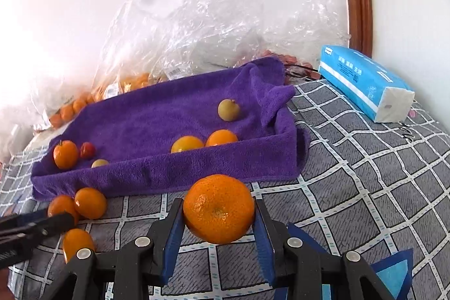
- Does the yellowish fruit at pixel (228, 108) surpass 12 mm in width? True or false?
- True.
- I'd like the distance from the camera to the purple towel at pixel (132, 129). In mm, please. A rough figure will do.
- Roughly 282 mm from the viewpoint.
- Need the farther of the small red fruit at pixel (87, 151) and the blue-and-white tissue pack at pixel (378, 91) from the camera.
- The small red fruit, it's more distant.
